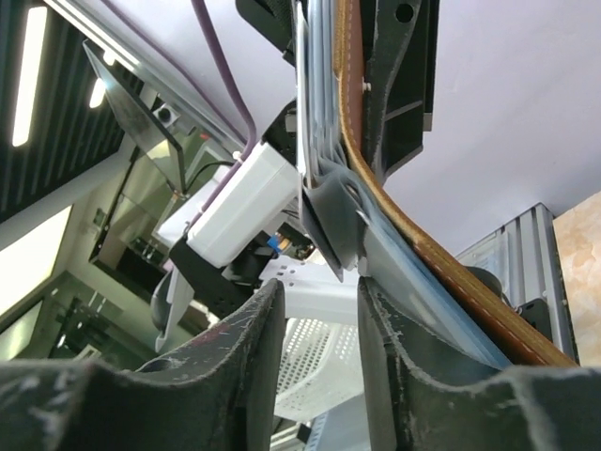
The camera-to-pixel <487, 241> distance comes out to 68.3 cm.
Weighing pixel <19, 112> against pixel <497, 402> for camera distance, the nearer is pixel <497, 402>.
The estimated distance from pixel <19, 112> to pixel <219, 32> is 304.1 cm.
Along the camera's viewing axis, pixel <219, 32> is 66.3 cm out.
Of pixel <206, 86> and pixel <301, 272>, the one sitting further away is pixel <206, 86>.
